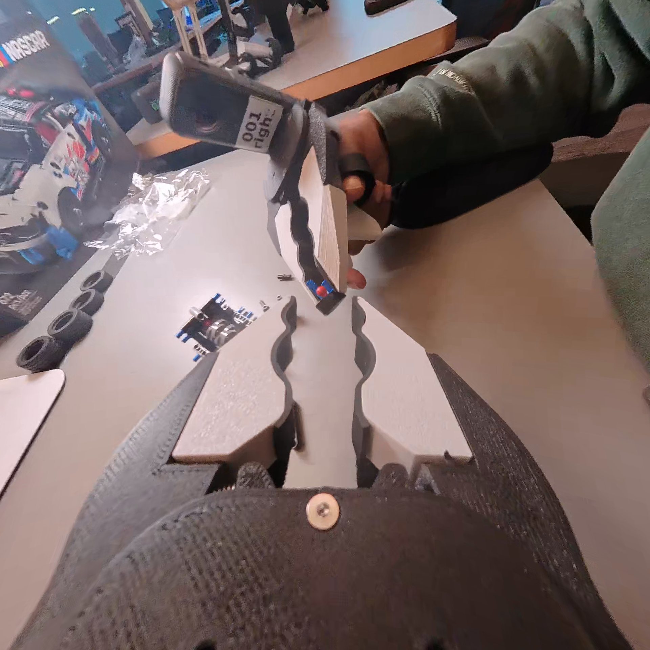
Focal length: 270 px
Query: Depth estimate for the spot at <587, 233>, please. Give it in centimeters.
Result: 25.7 centimeters
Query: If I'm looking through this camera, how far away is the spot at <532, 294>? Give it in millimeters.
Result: 211 millimeters
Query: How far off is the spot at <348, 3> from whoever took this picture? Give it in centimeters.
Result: 84.8 centimeters
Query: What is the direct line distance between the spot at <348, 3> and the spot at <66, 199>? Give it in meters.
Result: 1.019 meters
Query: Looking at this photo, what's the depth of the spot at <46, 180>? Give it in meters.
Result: 0.428 meters
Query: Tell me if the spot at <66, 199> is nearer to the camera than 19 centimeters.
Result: no
